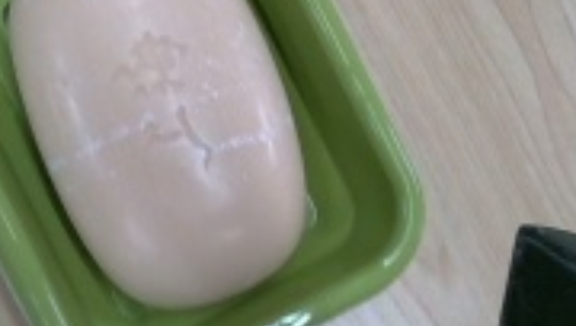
I'd like to know the distance between the surface at (356, 279) and the green soap dish at (360, 167). Give it in inches. Digits only. Answer: 1.1
Which would the camera see as farther away: the surface at (260, 218) or the surface at (452, 161)? Answer: surface at (452, 161)
depth from camera for the surface at (174, 84)
Give it in inches. Digits only. Answer: 5.9
